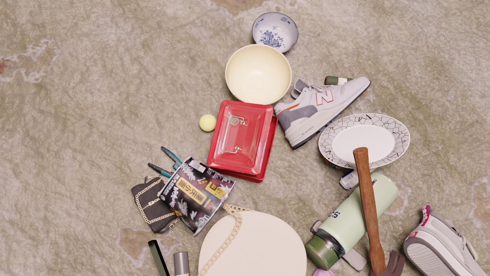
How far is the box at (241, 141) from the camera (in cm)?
78.1
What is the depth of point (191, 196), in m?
0.660
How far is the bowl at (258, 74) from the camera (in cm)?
82.2
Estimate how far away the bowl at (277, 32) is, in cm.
86.9
